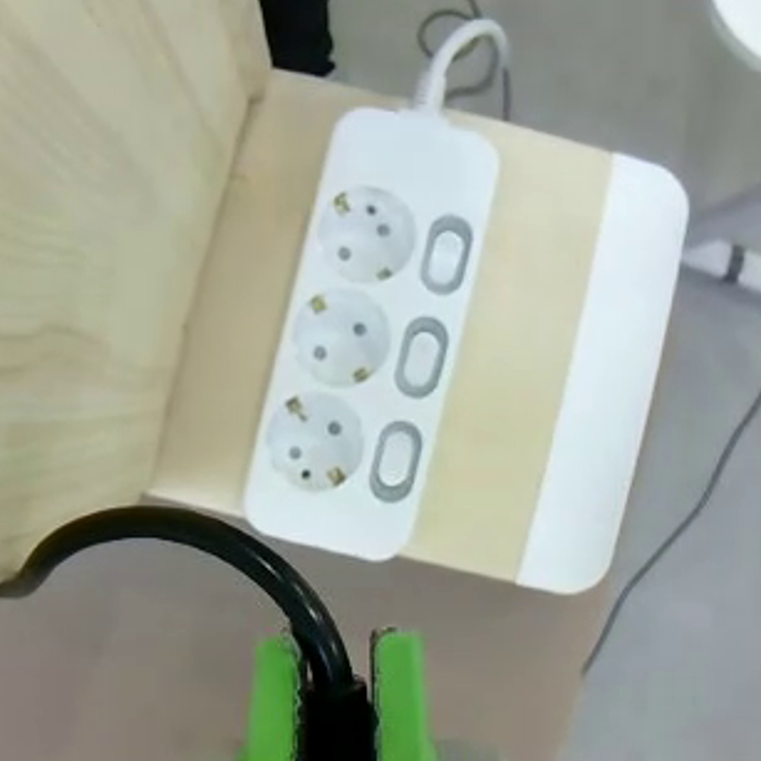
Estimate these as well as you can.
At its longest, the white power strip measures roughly 18.1 centimeters.
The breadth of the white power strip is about 6.7 centimeters.
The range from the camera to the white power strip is 34.8 centimeters.
